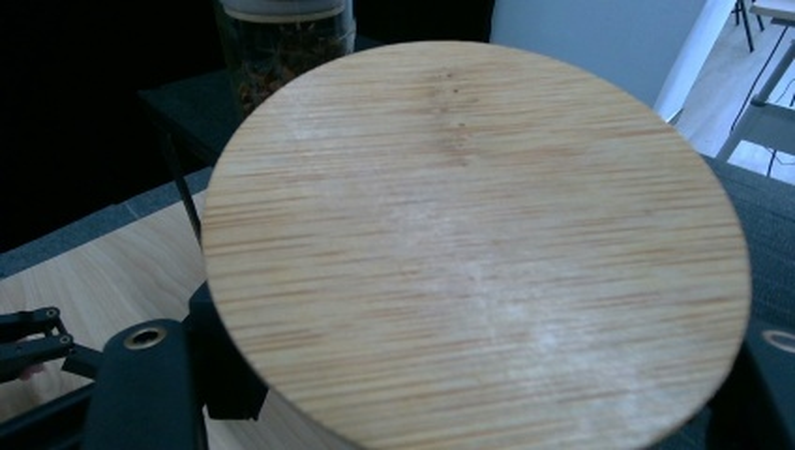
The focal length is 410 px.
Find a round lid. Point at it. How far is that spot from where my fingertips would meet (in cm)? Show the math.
Where the fingertips would meet: at (428, 248), depth ≈ 11.2 cm
Round lid: at (473, 244), depth ≈ 6.7 cm
Forward = object depth - fingertip depth = 6.7 - 11.2 = -4.5 cm
Right of the fingertips ≈ 0.4 cm
Down from the fingertips ≈ -0.3 cm
Distance = √(forward² + right² + down²) = √((-4.5)² + 0.4² + (-0.3)²) = 4.5 cm
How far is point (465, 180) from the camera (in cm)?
7.4
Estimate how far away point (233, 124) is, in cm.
24.3
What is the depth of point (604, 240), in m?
0.07
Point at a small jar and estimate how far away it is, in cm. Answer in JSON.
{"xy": [282, 34], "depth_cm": 18.0}
